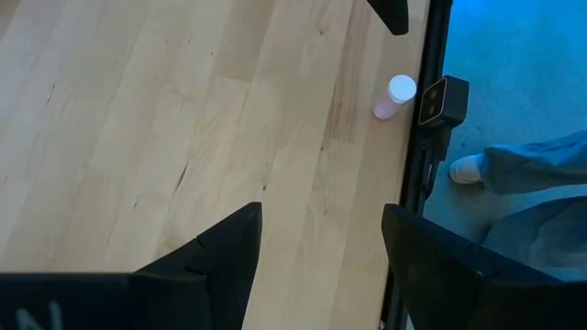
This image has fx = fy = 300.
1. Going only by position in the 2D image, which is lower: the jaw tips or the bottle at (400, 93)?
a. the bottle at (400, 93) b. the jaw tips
b
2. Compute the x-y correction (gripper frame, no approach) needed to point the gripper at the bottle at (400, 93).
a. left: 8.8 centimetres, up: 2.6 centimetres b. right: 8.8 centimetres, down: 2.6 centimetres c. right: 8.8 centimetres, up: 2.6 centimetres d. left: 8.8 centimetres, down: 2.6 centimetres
c
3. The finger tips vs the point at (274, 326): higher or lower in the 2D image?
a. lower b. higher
b
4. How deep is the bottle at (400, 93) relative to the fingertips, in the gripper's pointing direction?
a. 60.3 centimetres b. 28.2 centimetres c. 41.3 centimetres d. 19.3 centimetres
d
